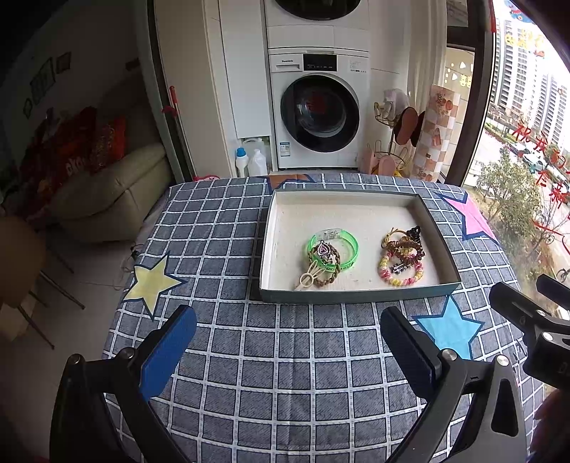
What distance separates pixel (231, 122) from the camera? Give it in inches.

47.9 inches from the camera.

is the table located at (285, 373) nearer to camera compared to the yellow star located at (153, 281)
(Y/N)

Y

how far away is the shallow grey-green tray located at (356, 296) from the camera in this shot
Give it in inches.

Somewhere near 10.4 inches.

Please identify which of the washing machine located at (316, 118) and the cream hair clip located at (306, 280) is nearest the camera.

The cream hair clip is in front.

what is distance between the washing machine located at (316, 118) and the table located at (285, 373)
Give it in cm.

About 131.4 centimetres apart.

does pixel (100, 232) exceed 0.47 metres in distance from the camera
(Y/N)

Y

